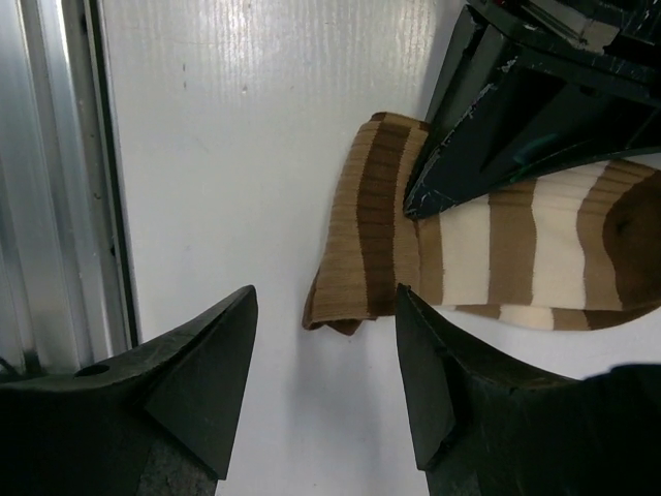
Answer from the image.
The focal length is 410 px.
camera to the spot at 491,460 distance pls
Somewhere near 0.06 m.
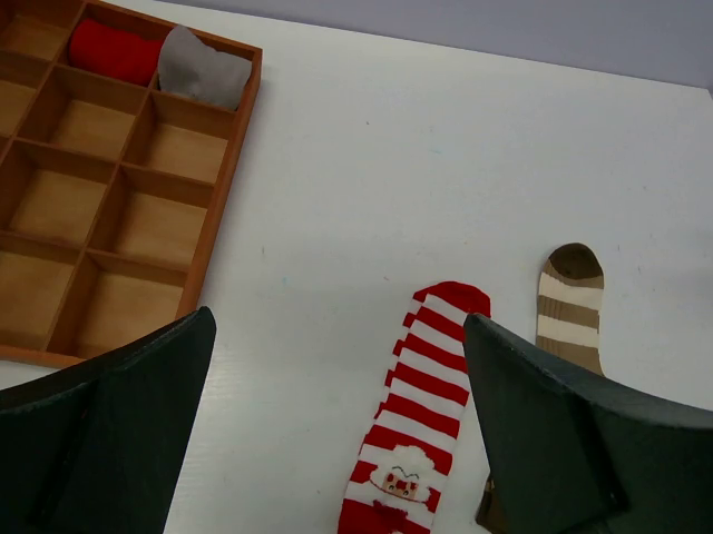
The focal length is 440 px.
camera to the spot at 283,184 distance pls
Somewhere near 0.46 m.
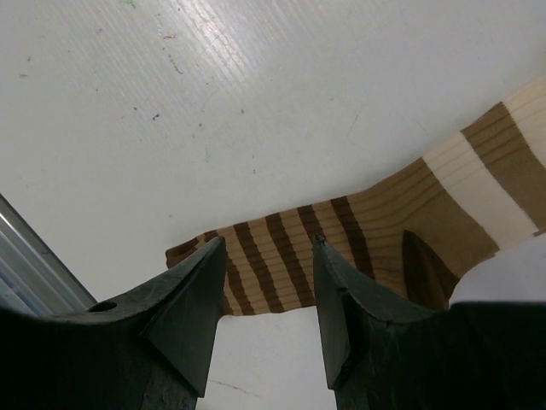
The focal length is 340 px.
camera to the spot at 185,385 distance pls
Somewhere near 0.09 m.
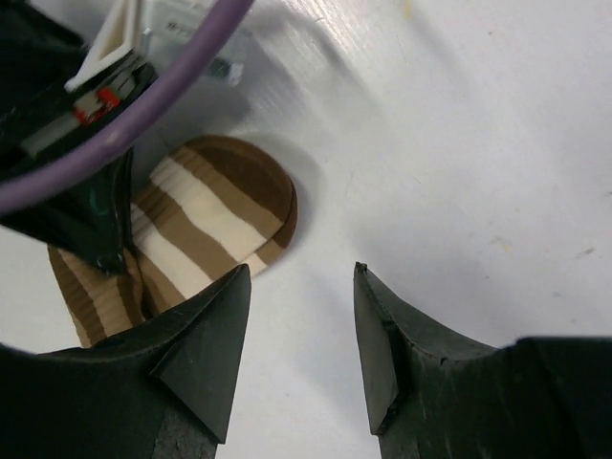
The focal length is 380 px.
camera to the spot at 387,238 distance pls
Somewhere near 0.23 m.
